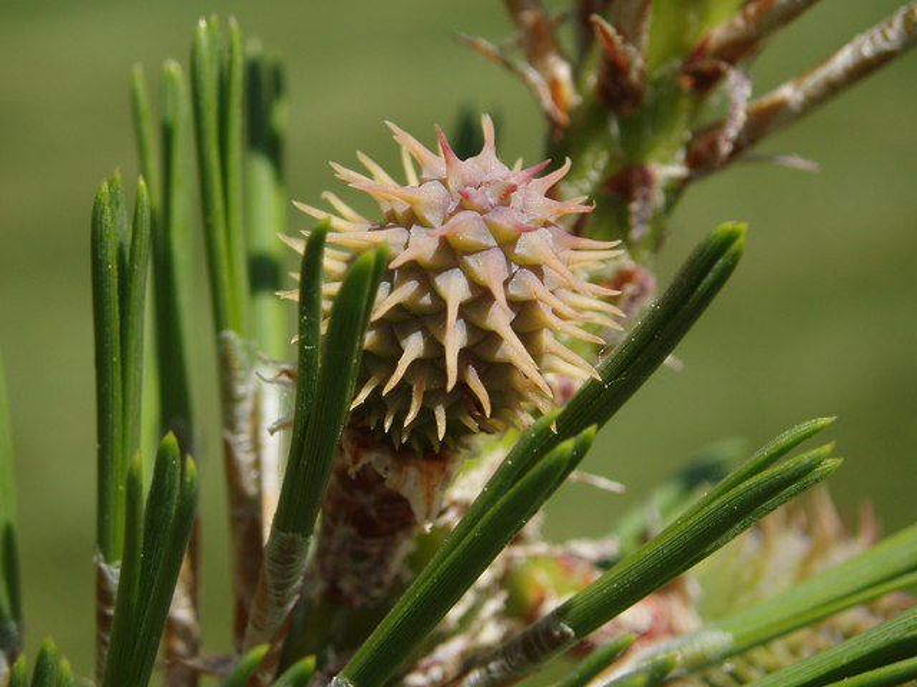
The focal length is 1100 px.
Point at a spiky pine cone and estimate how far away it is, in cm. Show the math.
Location: (464, 294)
Edges: (467, 434), (485, 116)
Span in pixels = sqrt((485 - 467)**2 + (434 - 116)**2) = 319 px
Real span ~ 1.6 cm
Depth = focal length * real span / span in pixels = 1100 * 1.6 / 319 = 5.5 cm
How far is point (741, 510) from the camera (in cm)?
5.1
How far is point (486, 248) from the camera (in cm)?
5.4
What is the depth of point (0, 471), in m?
0.07
